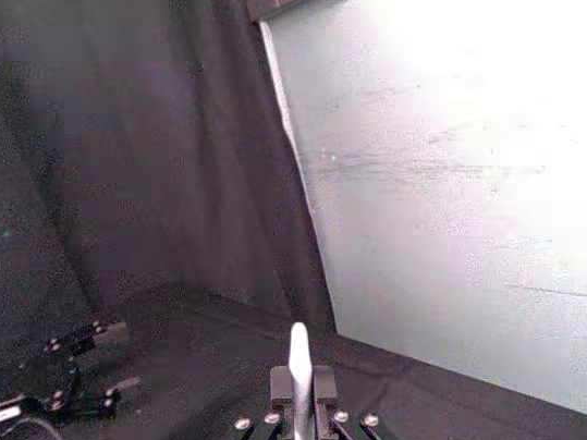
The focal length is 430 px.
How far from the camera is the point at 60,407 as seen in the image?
1.139ft

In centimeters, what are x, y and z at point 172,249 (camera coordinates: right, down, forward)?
(-25.4, 6.3, 89.0)

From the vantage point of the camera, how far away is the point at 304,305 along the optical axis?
0.969 m

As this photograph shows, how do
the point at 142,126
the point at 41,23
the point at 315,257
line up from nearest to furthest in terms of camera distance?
1. the point at 41,23
2. the point at 142,126
3. the point at 315,257

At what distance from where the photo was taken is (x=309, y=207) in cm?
95.1

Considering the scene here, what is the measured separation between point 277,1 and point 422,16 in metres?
0.272

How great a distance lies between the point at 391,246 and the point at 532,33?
417 mm

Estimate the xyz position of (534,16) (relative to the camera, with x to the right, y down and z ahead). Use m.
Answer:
(0.303, -0.256, 0.550)

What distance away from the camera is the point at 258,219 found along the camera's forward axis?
36.70 inches

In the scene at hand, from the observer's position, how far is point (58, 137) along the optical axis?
74.0 centimetres

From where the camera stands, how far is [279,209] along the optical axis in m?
0.918

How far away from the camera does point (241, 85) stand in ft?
2.811

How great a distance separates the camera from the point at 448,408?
0.399 metres

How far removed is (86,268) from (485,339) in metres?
0.740

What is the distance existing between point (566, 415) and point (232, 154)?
0.698 meters

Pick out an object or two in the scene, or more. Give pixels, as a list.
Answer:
- handle (297, 375)

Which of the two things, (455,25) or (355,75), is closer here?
(455,25)

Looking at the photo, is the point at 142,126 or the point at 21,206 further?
the point at 142,126
